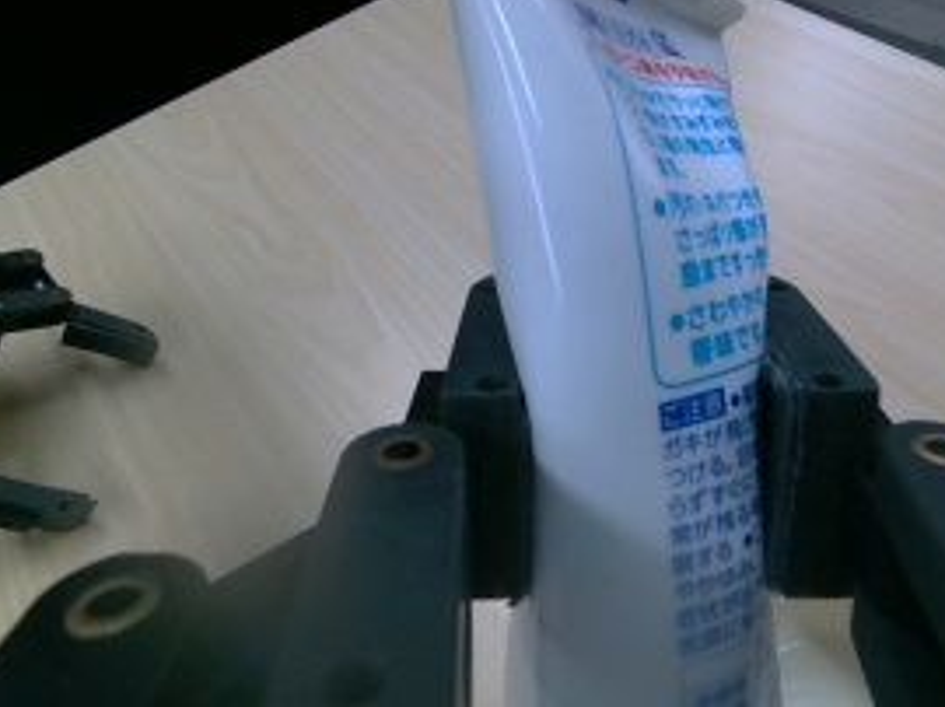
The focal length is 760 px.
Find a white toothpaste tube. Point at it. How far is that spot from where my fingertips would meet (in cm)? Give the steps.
Where the fingertips would meet: at (618, 330), depth: about 11.2 cm
White toothpaste tube: at (593, 15), depth: about 8.6 cm
Ahead = object depth - fingertip depth = 8.6 - 11.2 = -2.6 cm
Right of the fingertips: about -0.5 cm
Down from the fingertips: about -3.7 cm
Distance = sqrt(ahead^2 + right^2 + down^2) = sqrt((-2.6)^2 + (-0.5)^2 + (-3.7)^2) = 4.5 cm
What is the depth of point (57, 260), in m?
0.434
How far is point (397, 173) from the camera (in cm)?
44.0
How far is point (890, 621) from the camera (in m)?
0.072
